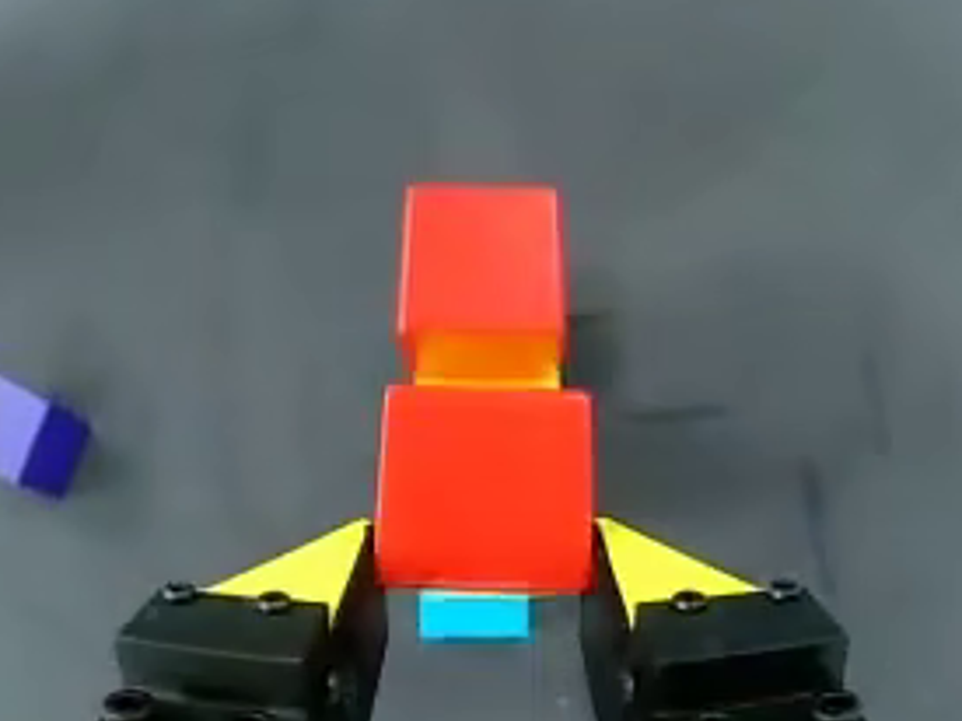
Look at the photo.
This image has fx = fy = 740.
[request] After a horizontal flip of the picture, would the red cube at pixel column 481, row 463 sit further to the left or right than the small purple cube at pixel column 22, row 435?
[reply] Left.
[request] Were the wrist camera rolled upside down about its lens axis, would the small purple cube at pixel column 22, row 435 show up to the left or right of the red cube at pixel column 481, row 463?
[reply] Right.
[request] Is the claim 'the small purple cube at pixel column 22, row 435 is nearer the camera than the red cube at pixel column 481, row 463' true?
[reply] No.
